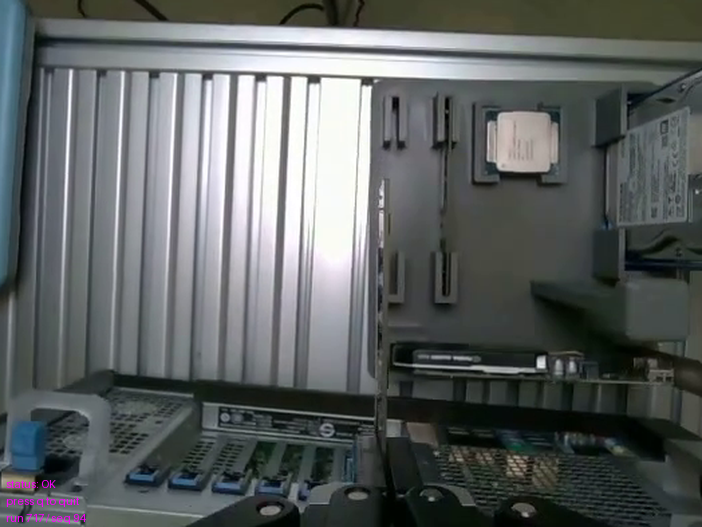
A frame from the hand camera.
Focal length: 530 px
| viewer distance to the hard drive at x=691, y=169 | 0.276 meters |
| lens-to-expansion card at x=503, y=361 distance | 0.307 meters |
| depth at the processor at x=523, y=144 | 0.363 meters |
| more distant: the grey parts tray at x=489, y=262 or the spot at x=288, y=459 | the grey parts tray at x=489, y=262 |
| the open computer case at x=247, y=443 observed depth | 0.346 meters |
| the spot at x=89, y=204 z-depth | 0.389 meters |
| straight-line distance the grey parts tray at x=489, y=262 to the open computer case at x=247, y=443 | 0.207 meters |
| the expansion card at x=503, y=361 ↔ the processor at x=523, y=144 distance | 0.153 meters |
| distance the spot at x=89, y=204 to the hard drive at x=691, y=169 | 0.391 meters |
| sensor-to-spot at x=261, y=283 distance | 0.390 meters |
